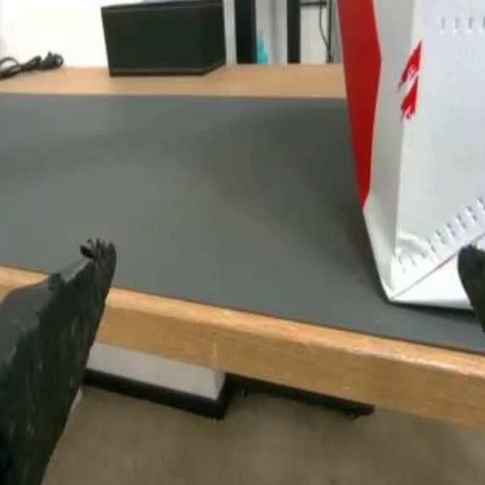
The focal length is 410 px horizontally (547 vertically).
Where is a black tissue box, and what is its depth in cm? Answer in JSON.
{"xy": [170, 37], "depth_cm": 73.7}
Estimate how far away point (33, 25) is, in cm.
96.3
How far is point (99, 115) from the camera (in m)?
0.554
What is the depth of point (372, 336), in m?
0.211
